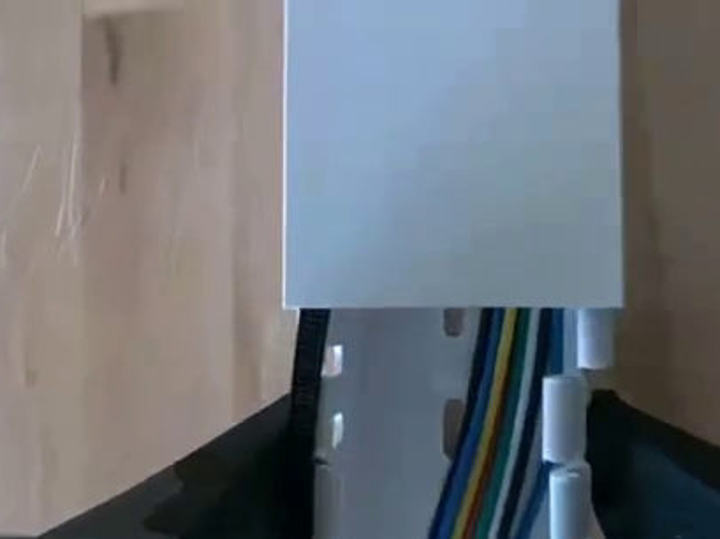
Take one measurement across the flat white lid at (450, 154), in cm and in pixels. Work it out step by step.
Real span ≈ 5.1 cm
Endpoints: (284, 154), (622, 154)
Span in the image = 622 − 284 = 338 px
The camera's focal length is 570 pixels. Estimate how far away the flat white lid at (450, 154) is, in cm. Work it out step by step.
Depth = focal length × real span / span in the image = 570 × 5.1 / 338 = 8.6 cm
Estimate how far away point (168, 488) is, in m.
0.07
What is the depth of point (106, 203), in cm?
15.3
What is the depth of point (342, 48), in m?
0.09
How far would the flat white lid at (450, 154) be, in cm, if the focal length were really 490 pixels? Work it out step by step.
Depth = focal length × real span / span in the image = 490 × 5.1 / 338 = 7.4 cm
